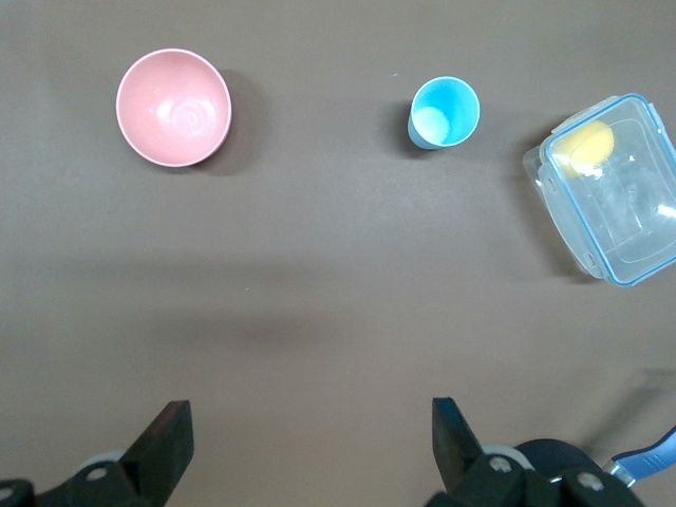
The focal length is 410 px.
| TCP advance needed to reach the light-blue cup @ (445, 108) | 14.7 inches. |
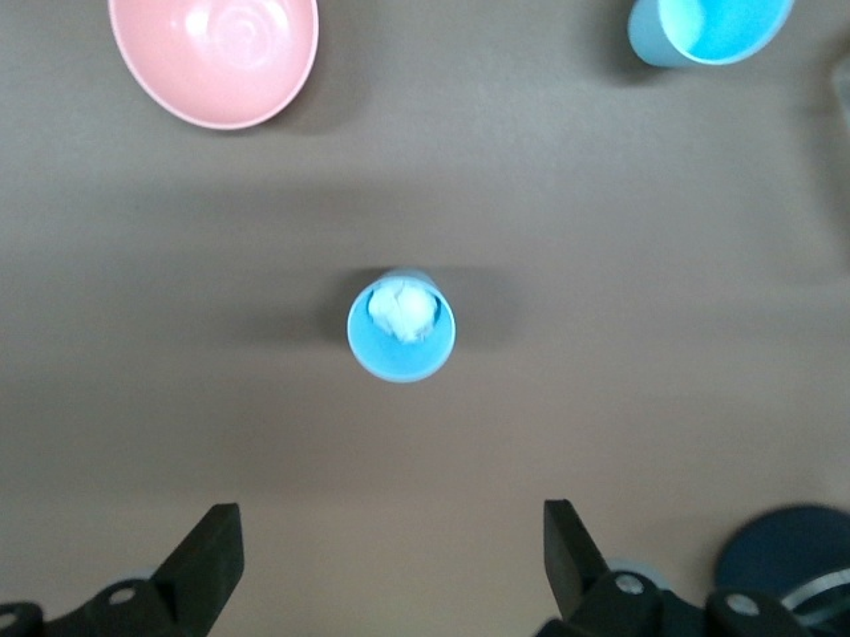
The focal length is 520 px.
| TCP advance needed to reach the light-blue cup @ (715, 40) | 8.4 inches. |
